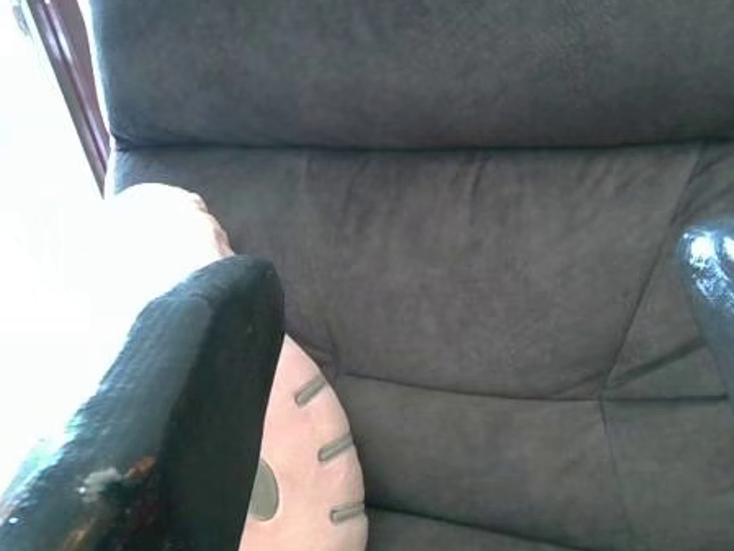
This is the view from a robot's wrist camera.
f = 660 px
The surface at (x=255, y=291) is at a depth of 8.8 cm.
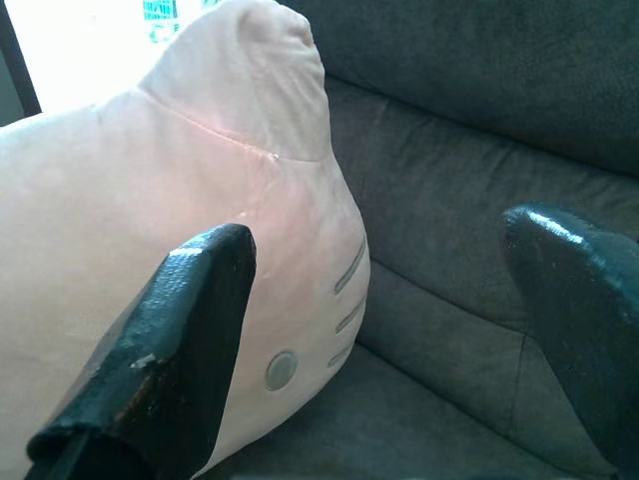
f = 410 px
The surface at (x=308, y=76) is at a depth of 27.0 cm.
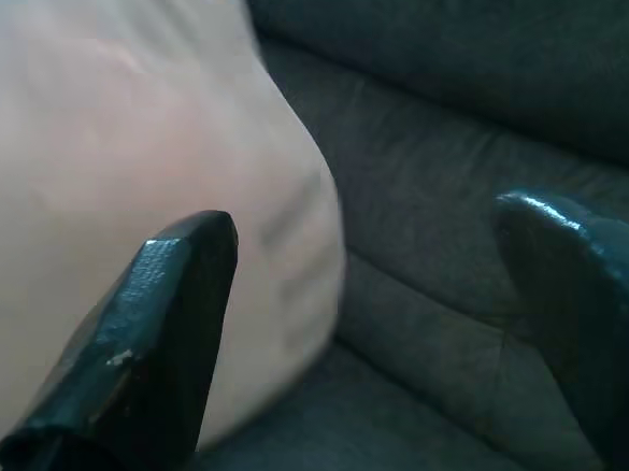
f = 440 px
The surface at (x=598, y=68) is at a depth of 35.7 cm.
